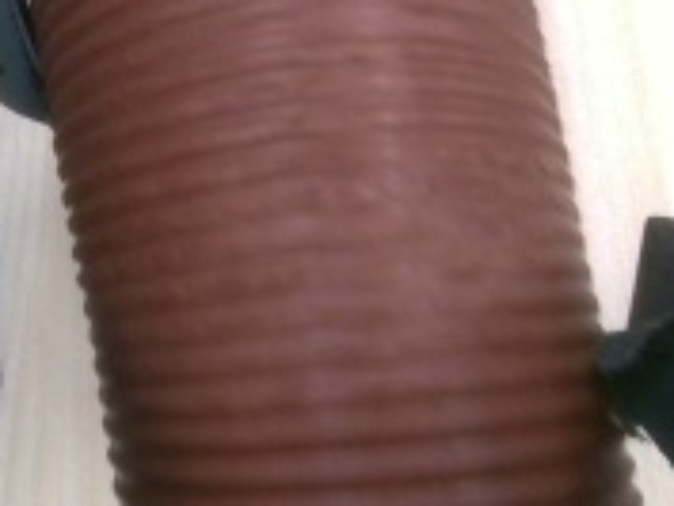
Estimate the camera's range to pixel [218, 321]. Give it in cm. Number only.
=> 8.9
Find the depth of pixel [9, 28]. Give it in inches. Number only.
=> 4.5
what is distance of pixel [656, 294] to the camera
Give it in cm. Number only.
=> 9.3
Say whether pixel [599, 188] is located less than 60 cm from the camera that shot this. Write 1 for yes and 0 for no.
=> 1
